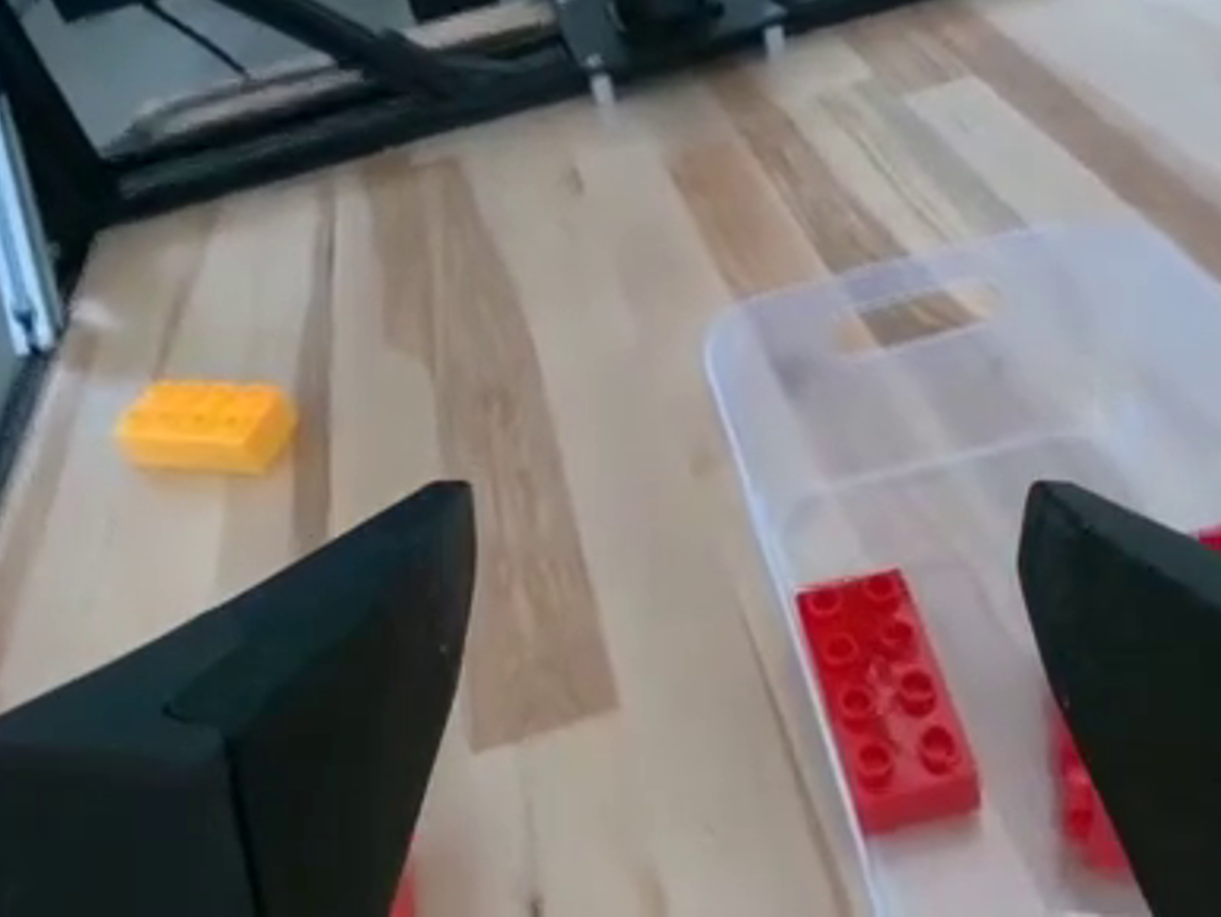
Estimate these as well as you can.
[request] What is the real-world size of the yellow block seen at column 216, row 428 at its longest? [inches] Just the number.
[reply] 2.8
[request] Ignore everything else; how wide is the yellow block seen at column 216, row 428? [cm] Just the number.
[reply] 3.5
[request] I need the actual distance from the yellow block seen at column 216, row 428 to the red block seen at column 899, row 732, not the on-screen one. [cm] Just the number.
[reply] 28.5
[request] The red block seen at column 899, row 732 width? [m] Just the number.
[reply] 0.031
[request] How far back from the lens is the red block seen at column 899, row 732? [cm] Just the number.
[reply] 25.7
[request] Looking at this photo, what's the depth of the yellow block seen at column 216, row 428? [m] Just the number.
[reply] 0.404
